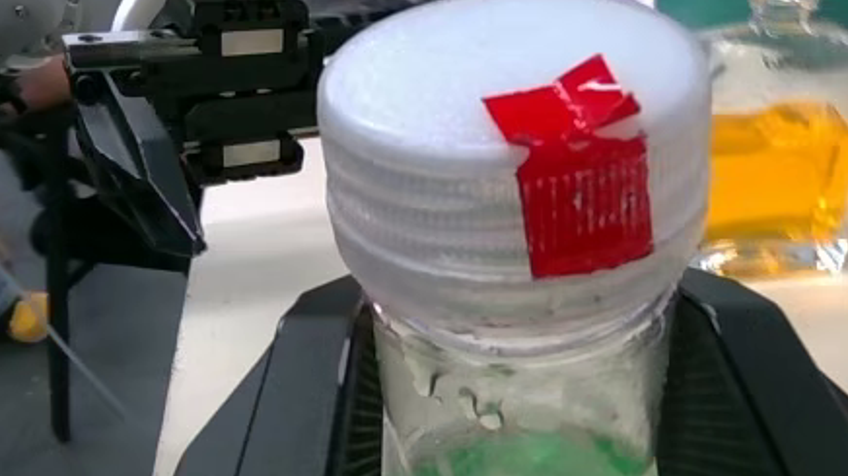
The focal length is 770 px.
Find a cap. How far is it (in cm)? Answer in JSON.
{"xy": [512, 135], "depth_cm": 6.0}
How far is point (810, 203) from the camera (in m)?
0.365
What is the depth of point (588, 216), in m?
0.062
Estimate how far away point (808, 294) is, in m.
0.377
